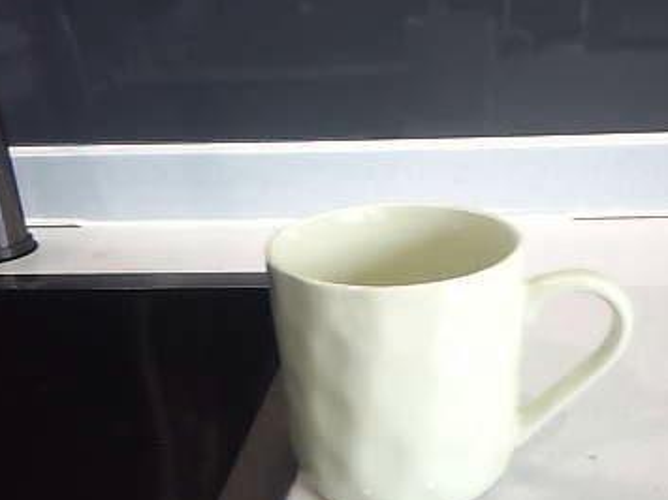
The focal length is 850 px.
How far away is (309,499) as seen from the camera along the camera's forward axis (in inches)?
12.21

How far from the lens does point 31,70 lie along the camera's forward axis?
2.089 ft

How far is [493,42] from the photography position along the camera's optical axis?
0.582 meters

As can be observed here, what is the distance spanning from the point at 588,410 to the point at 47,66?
0.459m

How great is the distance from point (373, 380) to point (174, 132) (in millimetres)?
407

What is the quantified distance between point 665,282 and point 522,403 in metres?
0.162

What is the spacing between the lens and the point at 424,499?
0.287m

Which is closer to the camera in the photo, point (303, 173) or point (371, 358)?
point (371, 358)

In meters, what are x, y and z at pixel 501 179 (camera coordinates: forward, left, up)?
(0.590, -0.116, 0.049)

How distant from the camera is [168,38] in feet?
2.016

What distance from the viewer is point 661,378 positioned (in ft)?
1.216

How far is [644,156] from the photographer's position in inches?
22.39

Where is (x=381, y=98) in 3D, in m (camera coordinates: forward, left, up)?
(0.606, -0.033, 0.105)

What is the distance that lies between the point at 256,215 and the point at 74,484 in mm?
282

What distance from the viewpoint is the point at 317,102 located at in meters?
0.614

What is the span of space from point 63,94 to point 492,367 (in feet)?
1.512

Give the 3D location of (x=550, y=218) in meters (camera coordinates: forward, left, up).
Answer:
(0.591, -0.151, 0.022)

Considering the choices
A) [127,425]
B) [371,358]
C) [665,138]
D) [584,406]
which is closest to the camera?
[371,358]

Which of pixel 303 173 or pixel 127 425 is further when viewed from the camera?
pixel 303 173

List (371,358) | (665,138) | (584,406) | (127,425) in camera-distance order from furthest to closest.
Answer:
(665,138), (127,425), (584,406), (371,358)

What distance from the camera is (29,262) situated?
1.898 feet

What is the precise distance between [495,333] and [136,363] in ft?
0.812

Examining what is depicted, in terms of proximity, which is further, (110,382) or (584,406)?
(110,382)
